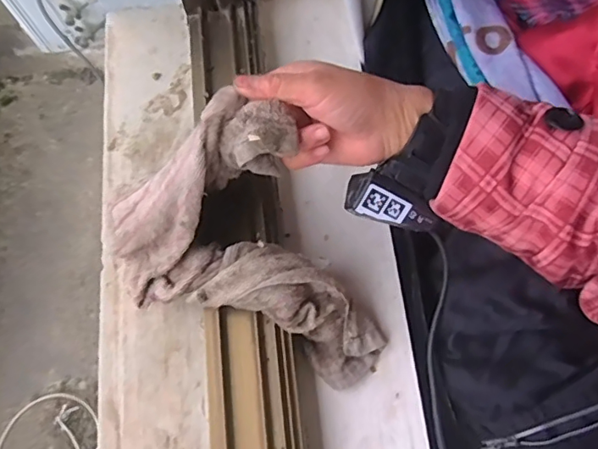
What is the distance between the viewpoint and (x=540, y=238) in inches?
13.68

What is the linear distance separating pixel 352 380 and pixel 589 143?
0.851 feet

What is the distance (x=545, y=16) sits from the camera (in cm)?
48.7

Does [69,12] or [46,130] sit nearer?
[69,12]

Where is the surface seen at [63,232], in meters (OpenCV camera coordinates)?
(-0.674, 0.023, 1.475)

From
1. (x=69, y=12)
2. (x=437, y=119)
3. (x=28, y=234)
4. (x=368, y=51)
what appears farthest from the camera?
(x=28, y=234)

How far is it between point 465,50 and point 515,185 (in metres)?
0.206

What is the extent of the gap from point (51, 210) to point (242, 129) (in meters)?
1.365

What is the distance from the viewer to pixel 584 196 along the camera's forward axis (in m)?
0.326

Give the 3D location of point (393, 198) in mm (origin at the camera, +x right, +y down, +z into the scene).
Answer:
(67, -18, 366)

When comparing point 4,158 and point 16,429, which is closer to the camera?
point 16,429

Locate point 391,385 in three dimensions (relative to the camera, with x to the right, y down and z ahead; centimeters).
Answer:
(8.1, 14.0, 45.0)

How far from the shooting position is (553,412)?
0.436 meters

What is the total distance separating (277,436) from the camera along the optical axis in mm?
415

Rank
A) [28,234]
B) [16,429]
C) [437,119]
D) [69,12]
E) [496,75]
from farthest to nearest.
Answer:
[28,234] > [16,429] > [69,12] > [496,75] > [437,119]

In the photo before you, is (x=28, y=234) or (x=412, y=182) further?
(x=28, y=234)

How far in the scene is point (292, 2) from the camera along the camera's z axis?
1.961 feet

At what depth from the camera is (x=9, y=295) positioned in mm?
1469

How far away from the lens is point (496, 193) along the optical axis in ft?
1.104

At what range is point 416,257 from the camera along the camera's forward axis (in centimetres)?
49.1

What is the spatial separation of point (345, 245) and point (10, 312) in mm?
1304

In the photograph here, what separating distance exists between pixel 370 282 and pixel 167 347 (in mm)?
197

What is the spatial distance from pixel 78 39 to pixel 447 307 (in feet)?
3.535
